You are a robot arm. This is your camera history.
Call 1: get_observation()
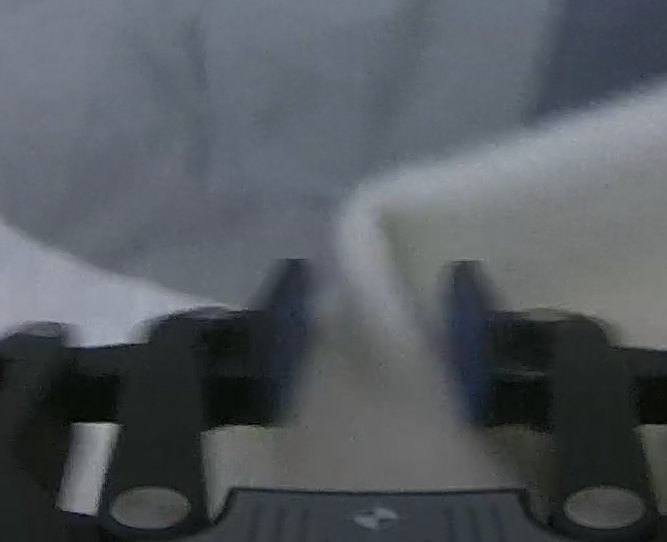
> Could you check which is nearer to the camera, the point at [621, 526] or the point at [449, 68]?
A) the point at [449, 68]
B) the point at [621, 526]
B
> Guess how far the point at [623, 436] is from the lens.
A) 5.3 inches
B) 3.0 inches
B
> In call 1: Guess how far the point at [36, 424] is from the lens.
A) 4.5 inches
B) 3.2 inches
B
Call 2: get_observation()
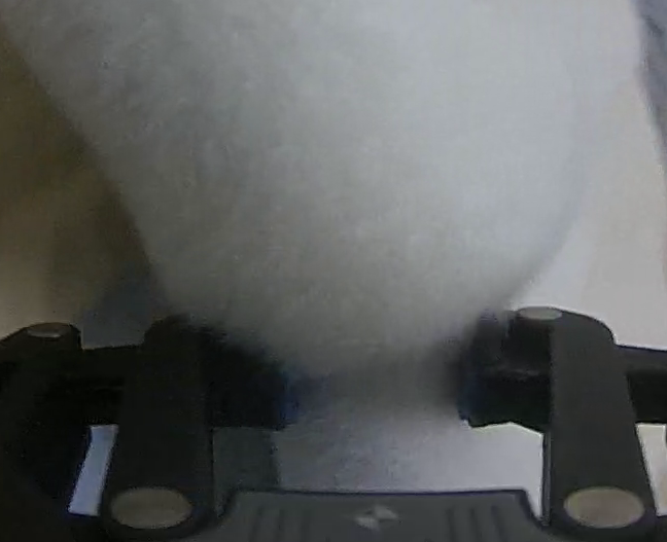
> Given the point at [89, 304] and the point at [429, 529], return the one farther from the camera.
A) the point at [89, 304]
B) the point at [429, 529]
A
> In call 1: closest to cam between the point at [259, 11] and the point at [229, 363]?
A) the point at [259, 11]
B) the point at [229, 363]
B
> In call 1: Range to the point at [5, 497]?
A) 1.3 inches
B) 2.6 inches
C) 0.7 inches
B
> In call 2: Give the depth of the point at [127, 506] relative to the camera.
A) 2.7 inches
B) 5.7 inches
A
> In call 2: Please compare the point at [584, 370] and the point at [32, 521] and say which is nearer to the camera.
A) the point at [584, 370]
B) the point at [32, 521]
B
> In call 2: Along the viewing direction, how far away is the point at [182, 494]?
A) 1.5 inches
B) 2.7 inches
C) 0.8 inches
B
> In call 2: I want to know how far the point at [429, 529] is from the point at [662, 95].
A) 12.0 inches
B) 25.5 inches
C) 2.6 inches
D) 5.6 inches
B
